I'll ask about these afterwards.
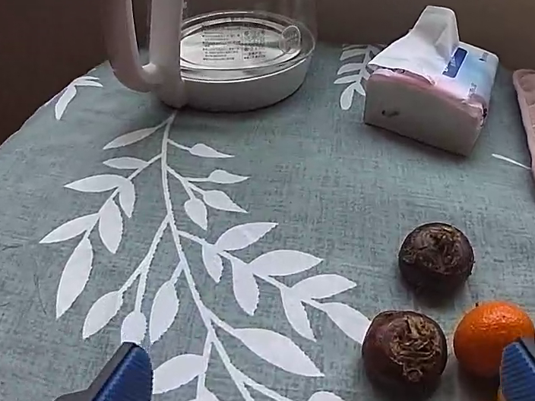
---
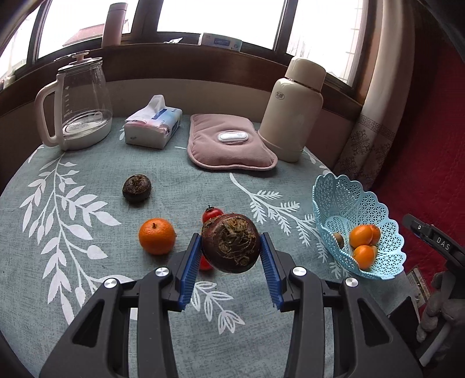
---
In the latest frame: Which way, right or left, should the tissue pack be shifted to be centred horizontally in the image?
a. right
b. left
a

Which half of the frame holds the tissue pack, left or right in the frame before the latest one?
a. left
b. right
b

